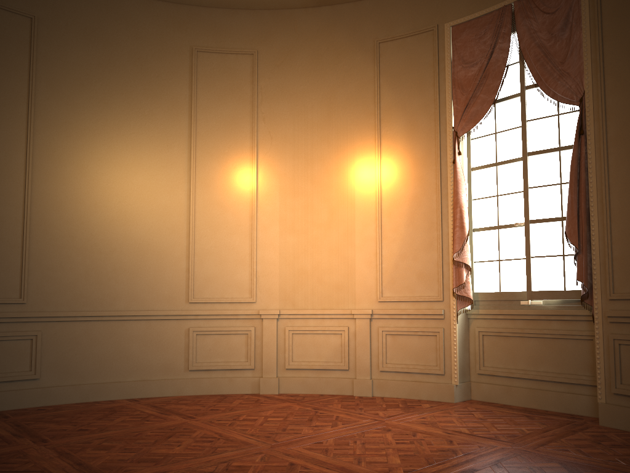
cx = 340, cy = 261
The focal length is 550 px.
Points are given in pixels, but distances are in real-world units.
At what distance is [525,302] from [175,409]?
3332 mm

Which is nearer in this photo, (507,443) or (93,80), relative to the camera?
(507,443)

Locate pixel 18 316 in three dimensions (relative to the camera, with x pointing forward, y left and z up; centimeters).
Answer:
(506, 298, -51)

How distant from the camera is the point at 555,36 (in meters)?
4.69

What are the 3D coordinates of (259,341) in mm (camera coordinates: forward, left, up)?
(5875, 864, -858)

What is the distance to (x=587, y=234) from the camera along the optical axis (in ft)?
14.8

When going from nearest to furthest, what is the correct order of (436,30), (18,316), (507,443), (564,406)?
(507,443), (564,406), (18,316), (436,30)

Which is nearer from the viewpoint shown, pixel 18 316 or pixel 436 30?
pixel 18 316

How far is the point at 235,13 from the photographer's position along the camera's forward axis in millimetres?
6140

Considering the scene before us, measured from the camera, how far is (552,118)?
4.87 meters

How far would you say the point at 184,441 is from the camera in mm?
3803

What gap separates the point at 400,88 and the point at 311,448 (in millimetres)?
3815

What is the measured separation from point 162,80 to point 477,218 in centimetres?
366

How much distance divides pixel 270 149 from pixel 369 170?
3.73 feet

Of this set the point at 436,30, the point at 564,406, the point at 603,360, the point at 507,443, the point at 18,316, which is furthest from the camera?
the point at 436,30

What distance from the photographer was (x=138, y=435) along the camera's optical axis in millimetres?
3990

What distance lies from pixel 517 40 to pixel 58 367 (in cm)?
543

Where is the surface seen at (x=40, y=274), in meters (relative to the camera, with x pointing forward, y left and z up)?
(5.23, 2.88, -0.13)

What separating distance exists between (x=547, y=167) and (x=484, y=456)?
2.71 metres

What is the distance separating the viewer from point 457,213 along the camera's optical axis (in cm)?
517

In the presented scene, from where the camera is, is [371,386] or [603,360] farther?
[371,386]

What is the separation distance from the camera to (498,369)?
519 centimetres

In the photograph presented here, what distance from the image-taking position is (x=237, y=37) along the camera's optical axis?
612cm
